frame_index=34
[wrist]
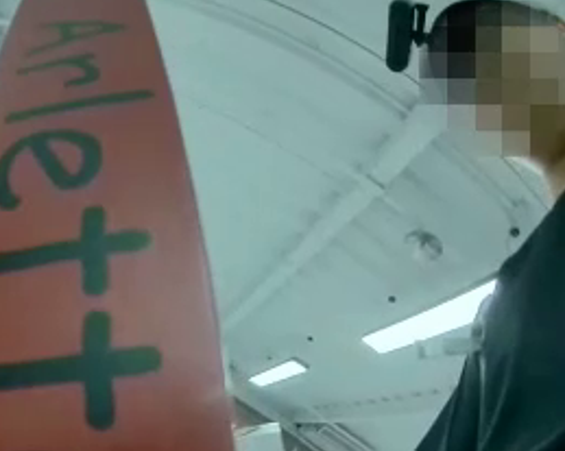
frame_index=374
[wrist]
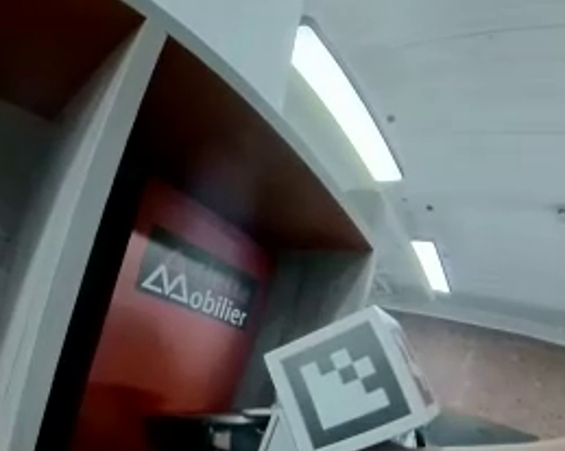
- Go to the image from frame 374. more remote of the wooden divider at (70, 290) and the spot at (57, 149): the spot at (57, 149)
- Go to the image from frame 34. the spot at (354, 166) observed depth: 217.0 centimeters
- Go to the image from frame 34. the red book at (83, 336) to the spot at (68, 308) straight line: 0.7 centimeters
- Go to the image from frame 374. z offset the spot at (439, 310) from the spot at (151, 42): 442.7 centimeters
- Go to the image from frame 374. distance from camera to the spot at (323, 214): 28.3 centimeters
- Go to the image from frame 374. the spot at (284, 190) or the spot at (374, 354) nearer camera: the spot at (374, 354)
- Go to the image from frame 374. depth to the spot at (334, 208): 27.2 centimeters
